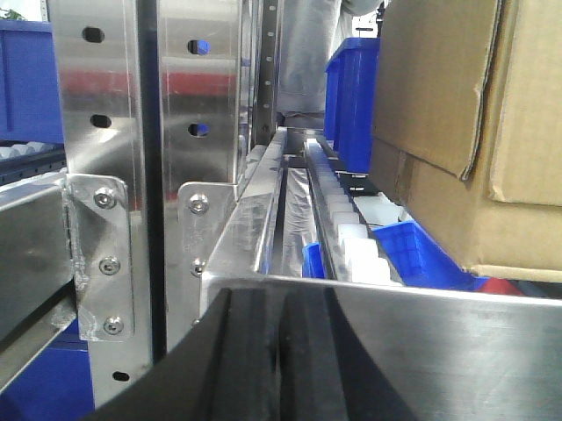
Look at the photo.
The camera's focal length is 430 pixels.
The picture puts the spot at (425, 306) at a depth of 14.3 cm.
The camera sees the spot at (558, 74) at a depth of 19.5 cm.
The spot at (464, 372) is at a depth of 15.1 cm.
The spot at (456, 299) and the spot at (187, 71) sit about 19.1 cm from each other.
